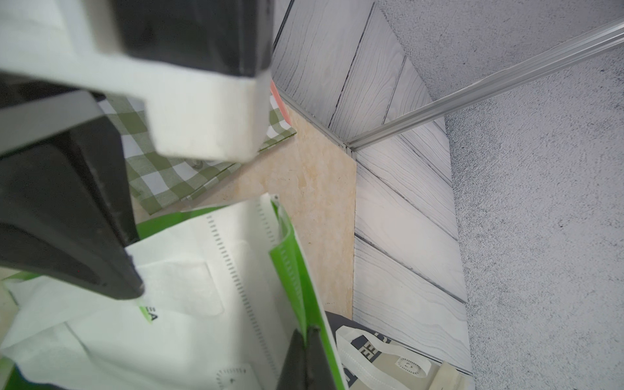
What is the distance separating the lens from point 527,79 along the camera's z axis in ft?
1.499

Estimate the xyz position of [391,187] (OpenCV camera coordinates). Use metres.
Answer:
(0.212, -0.016, 0.595)

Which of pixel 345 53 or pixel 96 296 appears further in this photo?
pixel 345 53

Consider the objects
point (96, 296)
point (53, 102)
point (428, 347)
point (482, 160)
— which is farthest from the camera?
point (482, 160)

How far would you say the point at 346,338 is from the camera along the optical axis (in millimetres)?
283

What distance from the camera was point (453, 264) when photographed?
1.529 ft

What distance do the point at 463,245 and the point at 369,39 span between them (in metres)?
0.430

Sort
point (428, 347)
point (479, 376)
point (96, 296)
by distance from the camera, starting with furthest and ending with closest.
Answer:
point (428, 347) → point (479, 376) → point (96, 296)

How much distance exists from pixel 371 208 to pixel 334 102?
277mm

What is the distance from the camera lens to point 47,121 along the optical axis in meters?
0.074

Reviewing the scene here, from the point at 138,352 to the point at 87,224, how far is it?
0.084m

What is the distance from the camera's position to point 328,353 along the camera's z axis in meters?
0.083

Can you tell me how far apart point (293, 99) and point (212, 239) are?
1.658ft

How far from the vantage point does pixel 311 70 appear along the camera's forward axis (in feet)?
1.593

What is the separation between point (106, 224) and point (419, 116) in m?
0.628

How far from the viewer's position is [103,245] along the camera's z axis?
88mm

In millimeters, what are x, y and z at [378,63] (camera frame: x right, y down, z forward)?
(136, -253, 473)

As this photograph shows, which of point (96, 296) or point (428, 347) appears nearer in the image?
point (96, 296)

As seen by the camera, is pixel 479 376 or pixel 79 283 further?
pixel 479 376

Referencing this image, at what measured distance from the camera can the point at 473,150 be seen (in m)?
0.501

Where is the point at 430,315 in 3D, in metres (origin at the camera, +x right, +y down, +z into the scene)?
(0.252, 0.240, 0.463)

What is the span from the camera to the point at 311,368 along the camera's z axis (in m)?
0.067

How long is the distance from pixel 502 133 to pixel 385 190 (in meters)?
0.261
